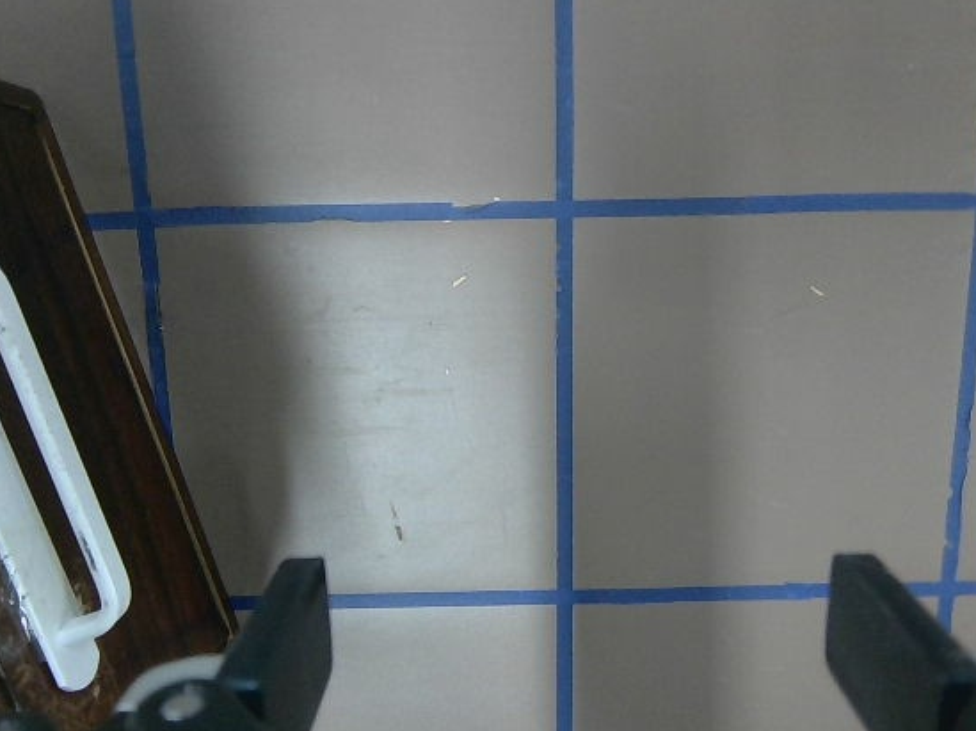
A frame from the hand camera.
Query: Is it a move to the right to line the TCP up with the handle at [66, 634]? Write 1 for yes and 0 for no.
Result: 0
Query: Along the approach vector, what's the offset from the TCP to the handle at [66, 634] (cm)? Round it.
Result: 16 centimeters
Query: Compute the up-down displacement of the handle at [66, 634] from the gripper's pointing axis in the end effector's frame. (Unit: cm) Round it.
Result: down 10 centimeters
